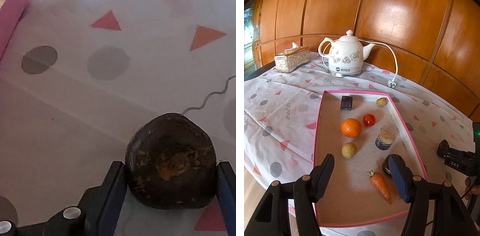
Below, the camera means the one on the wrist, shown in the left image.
Operator: Verify: pixel (106, 228) has smaller depth from the camera than pixel (226, 0).
Robot: yes
Operator: what depth is pixel (18, 76) at
No need to be exact.
Robot: 18 cm
Operator: Has pixel (190, 189) got more than 23 cm of space between it and the camera?
Robot: no
Operator: camera to pixel (75, 21) distance pls
No need to be exact.
Robot: 20 cm
